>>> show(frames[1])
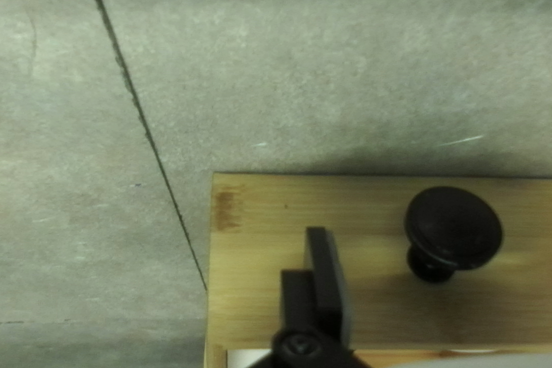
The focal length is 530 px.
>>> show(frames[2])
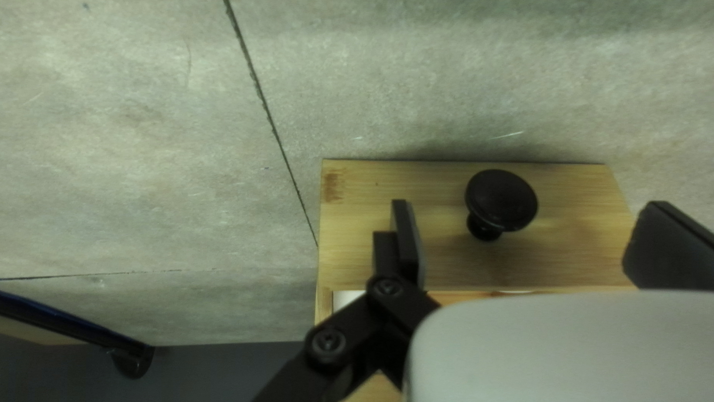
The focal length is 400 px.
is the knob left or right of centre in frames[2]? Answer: right
